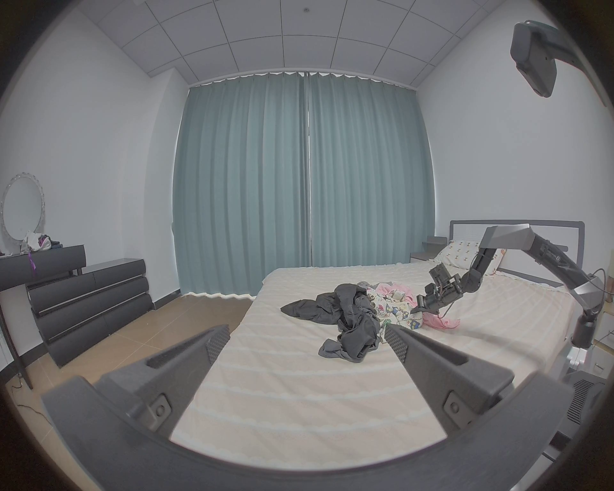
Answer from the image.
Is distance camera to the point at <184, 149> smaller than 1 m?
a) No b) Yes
a
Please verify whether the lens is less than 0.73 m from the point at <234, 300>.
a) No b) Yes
a
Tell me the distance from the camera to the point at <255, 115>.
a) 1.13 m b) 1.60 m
b
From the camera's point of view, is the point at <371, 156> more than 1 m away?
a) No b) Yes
b
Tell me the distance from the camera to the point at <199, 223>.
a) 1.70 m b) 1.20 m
a
